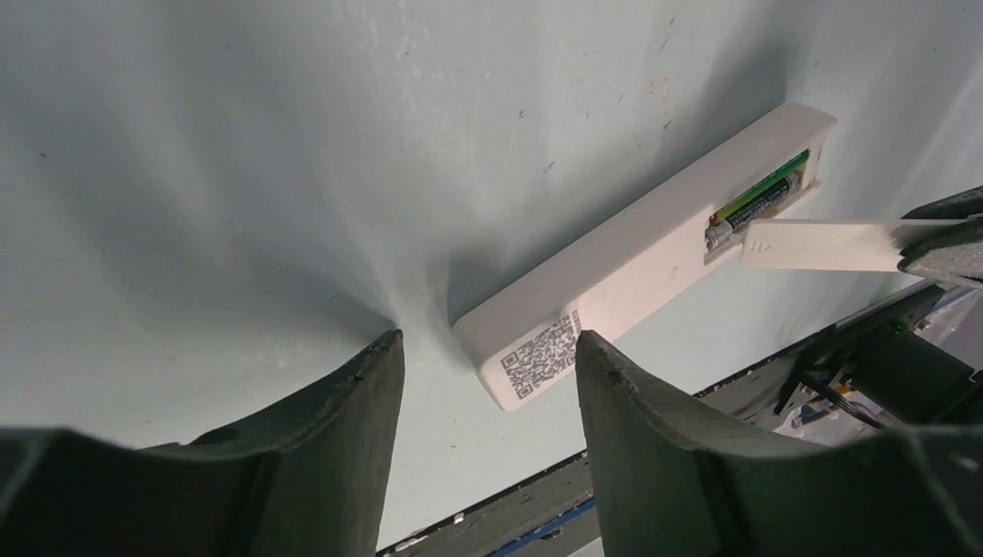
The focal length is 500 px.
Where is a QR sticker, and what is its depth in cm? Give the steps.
Location: (540, 359)
Edges: (510, 381), (579, 332)
Size in pixels = sqrt((579 - 510)^2 + (381 - 332)^2) = 85 px
Actual size ≈ 2.7 cm
Distance from the camera = focal length * actual size / size in pixels = 500 * 2.7 / 85 = 15.9 cm
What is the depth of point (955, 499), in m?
0.032
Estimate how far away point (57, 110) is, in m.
0.083
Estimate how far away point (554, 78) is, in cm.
12.8
